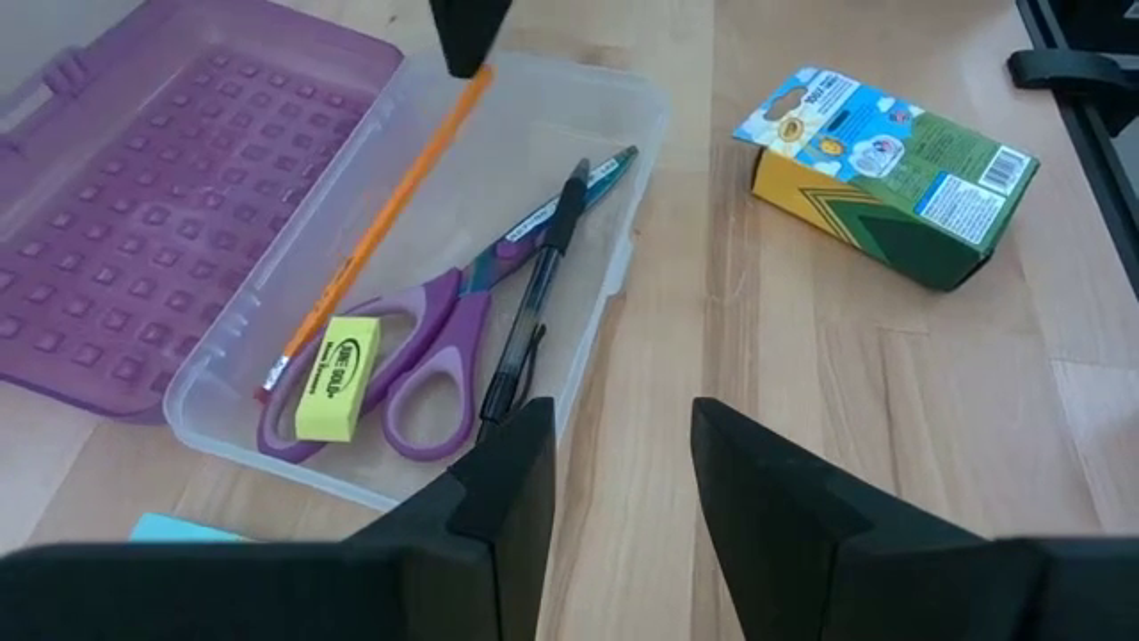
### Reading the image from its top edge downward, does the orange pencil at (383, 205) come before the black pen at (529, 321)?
yes

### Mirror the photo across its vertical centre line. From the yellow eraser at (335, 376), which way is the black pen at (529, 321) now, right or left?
left

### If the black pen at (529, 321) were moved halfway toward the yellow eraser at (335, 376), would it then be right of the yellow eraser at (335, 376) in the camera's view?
yes

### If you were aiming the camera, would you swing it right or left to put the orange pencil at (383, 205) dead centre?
left

